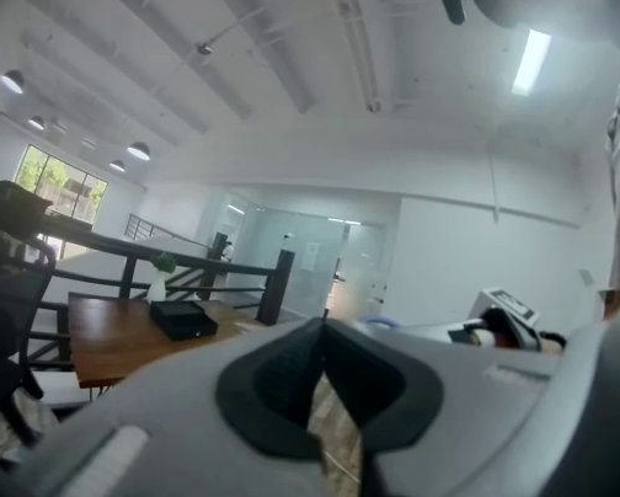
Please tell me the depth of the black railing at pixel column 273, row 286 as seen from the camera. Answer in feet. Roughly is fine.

Close to 7 ft.

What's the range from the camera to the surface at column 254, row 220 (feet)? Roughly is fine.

I'd say 17 ft.

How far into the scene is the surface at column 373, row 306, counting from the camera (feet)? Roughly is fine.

The surface at column 373, row 306 sits about 10 ft away.

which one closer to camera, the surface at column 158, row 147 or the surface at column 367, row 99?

The surface at column 367, row 99 is closer to the camera.

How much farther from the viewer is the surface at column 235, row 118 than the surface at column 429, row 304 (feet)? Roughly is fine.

Close to 5 ft.

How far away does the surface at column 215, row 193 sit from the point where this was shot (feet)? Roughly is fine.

Estimated at 13 ft.

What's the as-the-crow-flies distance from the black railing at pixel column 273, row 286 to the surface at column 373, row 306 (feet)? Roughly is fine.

About 6 ft apart.

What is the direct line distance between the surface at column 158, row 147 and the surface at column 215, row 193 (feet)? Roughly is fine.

The distance is about 10 ft.

